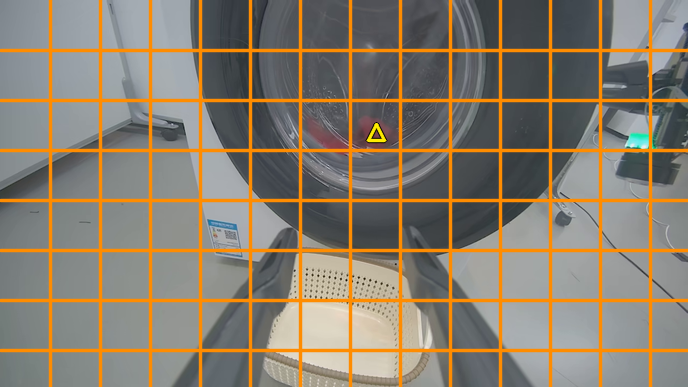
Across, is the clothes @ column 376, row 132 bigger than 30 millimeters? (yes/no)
Yes
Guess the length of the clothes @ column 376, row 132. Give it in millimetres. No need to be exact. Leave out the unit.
73
